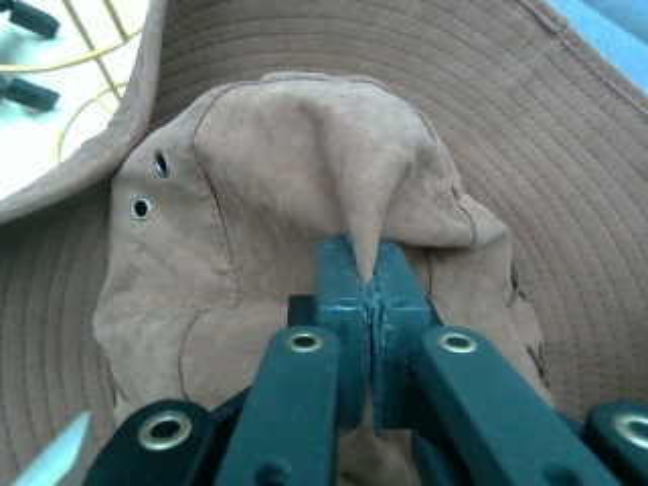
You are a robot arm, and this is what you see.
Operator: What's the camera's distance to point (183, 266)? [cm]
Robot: Approximately 15.6 cm.
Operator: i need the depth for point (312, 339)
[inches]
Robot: Maybe 2.8 in.
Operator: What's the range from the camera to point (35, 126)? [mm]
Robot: That's 411 mm.
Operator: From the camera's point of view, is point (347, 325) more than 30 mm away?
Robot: Yes
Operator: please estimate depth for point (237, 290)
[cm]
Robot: It's about 15.6 cm away.
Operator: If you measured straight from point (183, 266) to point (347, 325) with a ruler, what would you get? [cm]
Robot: 9.4 cm
